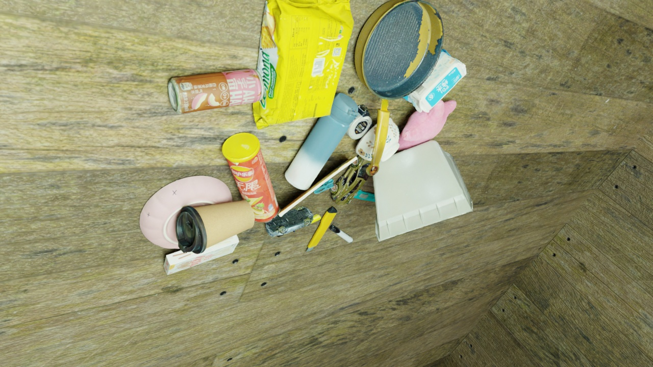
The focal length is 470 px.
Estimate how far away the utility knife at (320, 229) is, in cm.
126.7
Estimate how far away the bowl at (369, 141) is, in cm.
108.2
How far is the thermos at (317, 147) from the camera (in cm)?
98.7
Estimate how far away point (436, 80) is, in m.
0.991
